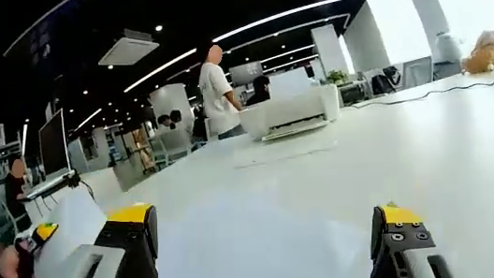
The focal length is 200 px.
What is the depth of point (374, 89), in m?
2.297
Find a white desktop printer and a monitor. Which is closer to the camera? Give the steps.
White desktop printer: at (272, 119), depth: about 83.0 cm
Monitor: at (242, 74), depth: about 333.2 cm
Comparison: 83.0 < 333.2
Closer to the camera: white desktop printer
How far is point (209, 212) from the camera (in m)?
0.316
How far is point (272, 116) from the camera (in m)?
0.824
